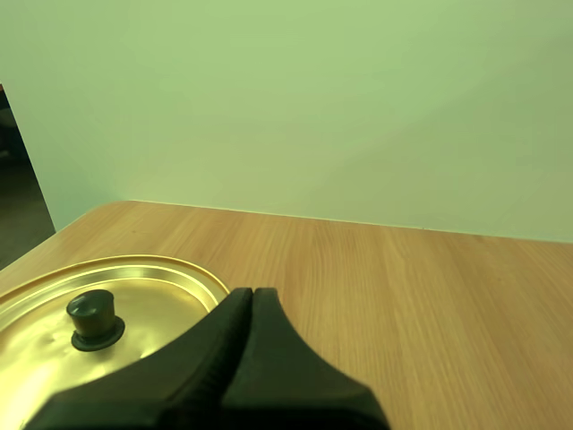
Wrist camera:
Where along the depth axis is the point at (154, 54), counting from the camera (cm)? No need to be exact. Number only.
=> 42
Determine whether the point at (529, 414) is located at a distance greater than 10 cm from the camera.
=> yes
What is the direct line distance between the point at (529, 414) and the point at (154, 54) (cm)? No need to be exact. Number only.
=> 51
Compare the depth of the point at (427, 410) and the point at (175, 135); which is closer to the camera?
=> point at (427, 410)
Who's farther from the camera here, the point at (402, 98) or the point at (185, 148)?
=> point at (185, 148)
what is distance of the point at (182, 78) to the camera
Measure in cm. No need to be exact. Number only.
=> 43
